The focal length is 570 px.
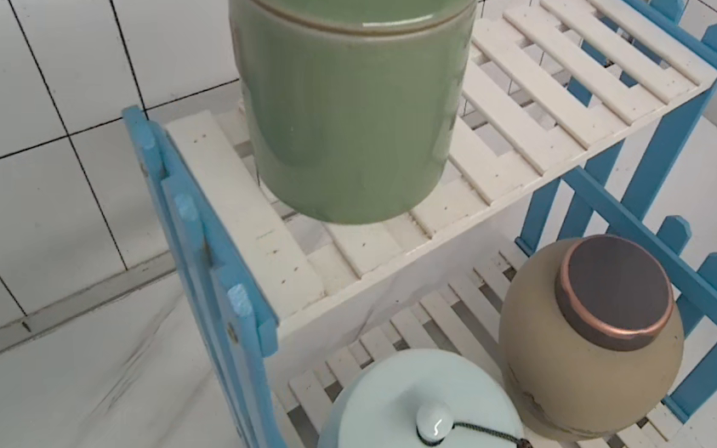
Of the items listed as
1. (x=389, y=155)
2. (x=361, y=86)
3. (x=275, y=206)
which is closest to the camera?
(x=361, y=86)

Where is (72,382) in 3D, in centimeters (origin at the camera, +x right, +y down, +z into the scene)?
(-20.2, 10.7, 47.1)

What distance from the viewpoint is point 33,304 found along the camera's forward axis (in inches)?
20.28

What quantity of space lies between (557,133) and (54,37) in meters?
0.317

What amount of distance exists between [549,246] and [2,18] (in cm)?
35.9

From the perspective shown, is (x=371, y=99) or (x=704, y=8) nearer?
(x=371, y=99)

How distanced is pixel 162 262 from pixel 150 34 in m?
0.203

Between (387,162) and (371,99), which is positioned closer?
(371,99)

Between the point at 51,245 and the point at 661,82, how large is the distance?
450 millimetres

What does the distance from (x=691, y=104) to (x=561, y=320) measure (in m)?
0.144

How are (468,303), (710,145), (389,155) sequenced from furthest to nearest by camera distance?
(710,145), (468,303), (389,155)

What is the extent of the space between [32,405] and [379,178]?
374 mm

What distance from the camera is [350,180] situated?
19.8 cm

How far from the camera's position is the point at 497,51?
28.4cm

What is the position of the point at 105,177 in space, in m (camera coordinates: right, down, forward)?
(-0.186, -0.035, 0.476)

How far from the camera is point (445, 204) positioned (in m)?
0.228

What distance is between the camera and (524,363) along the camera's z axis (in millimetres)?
359

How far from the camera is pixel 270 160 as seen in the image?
0.207m

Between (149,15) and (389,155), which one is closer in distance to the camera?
(389,155)

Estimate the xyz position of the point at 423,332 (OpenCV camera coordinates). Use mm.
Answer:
(59, 84, 477)

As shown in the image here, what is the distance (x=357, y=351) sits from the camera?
472 millimetres

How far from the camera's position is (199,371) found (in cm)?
47.5

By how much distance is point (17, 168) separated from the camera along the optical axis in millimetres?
436
